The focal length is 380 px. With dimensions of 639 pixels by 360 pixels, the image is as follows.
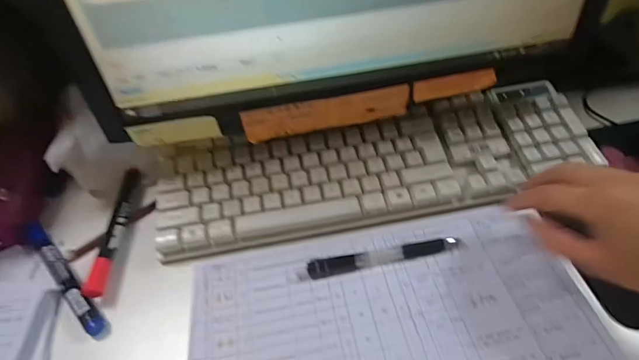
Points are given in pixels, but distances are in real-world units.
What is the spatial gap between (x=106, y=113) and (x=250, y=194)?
14.0cm

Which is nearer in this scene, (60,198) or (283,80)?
(283,80)

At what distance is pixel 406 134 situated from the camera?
0.39 meters

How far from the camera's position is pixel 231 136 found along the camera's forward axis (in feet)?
1.28

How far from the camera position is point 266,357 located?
11.36 inches

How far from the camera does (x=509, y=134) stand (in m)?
0.38

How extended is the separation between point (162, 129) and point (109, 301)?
0.16 meters

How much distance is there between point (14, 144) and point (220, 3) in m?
0.28

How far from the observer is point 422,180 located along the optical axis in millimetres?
358

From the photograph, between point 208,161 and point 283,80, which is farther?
point 208,161

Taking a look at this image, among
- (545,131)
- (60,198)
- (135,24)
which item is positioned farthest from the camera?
(60,198)

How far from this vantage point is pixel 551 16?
328mm

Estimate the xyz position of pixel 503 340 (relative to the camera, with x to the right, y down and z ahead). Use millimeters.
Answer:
(138, 121, 285)

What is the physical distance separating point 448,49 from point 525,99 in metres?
0.12

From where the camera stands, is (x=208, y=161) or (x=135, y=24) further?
(x=208, y=161)

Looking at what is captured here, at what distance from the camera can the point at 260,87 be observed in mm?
327

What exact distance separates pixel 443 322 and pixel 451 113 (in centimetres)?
20.9

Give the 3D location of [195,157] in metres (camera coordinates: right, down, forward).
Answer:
(-0.124, -0.023, 0.381)

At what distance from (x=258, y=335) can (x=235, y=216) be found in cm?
10.6

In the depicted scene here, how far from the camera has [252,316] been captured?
1.019 ft

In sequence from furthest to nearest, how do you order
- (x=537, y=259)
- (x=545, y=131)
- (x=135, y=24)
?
(x=545, y=131), (x=537, y=259), (x=135, y=24)

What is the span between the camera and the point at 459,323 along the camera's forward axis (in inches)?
11.66

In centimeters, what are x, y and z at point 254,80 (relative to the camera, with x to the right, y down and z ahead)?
(-5.5, -8.5, 32.3)
